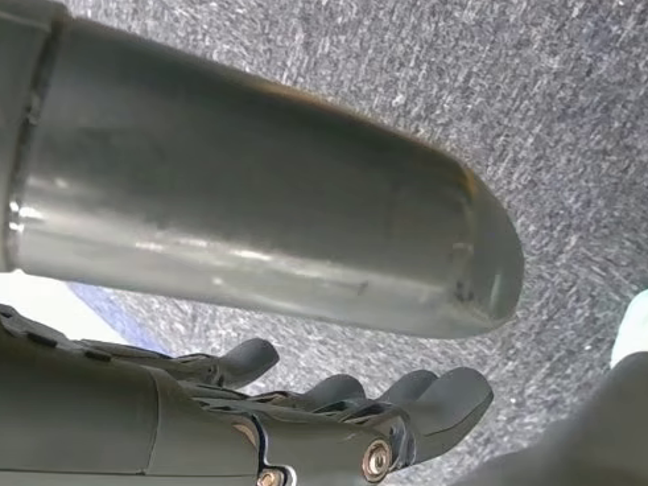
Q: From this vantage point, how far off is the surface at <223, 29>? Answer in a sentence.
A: The range from the camera to the surface at <223, 29> is 79.0 cm.
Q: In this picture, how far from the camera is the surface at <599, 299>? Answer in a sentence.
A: The distance between the lens and the surface at <599, 299> is 65.6 cm.
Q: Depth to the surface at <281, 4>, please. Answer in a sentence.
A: From the lens, the surface at <281, 4> is about 72.7 cm away.
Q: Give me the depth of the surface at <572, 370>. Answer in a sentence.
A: The range from the camera to the surface at <572, 370> is 71.4 cm.
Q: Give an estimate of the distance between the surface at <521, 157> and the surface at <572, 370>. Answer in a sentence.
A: The direct distance between the surface at <521, 157> and the surface at <572, 370> works out to 28.4 cm.
